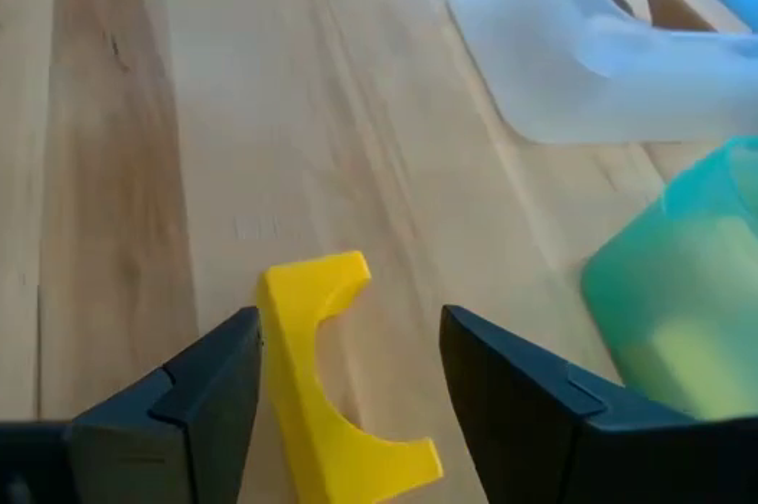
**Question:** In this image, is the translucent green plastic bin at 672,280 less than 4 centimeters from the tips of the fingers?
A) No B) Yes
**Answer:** A

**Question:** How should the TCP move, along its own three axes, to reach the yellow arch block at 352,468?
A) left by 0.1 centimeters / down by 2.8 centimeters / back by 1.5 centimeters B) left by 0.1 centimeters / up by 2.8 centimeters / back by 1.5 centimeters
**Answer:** A

